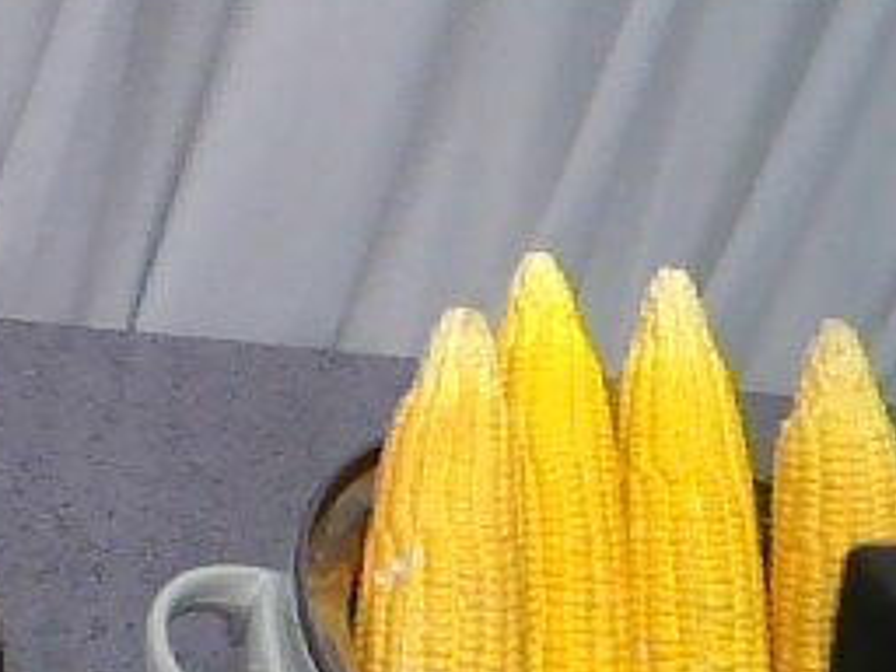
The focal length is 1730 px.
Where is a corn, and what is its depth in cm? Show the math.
Pixel: (687, 481)
Opposite edges: (634, 576), (760, 570)
Size in pixels = sqrt((760 - 634)^2 + (576 - 570)^2) = 126 px
Physical size: about 3.9 cm
Depth = focal length * physical size / size in pixels = 1730 * 3.9 / 126 = 53.5 cm
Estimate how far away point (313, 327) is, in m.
0.868
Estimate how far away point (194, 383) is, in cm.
80.8
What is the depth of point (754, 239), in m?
0.938
